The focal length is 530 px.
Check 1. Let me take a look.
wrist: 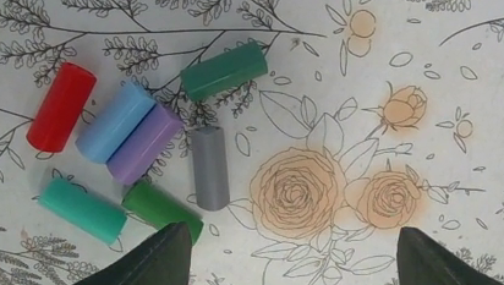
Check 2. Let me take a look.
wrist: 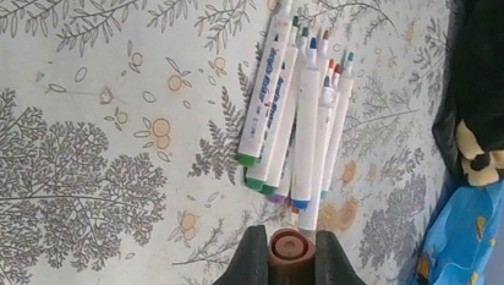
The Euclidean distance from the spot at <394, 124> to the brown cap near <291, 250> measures 39 cm.
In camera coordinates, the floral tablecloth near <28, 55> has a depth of 22 cm.
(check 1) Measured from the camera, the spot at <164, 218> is 20 cm away.
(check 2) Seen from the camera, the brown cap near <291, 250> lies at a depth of 13 cm.
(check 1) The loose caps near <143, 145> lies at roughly 19 cm from the camera.
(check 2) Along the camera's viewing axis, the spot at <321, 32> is 37 cm out.
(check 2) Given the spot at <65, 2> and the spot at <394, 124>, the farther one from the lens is the spot at <394, 124>.
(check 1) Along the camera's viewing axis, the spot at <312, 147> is 21 cm out.
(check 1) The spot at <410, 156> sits 22 cm from the camera.
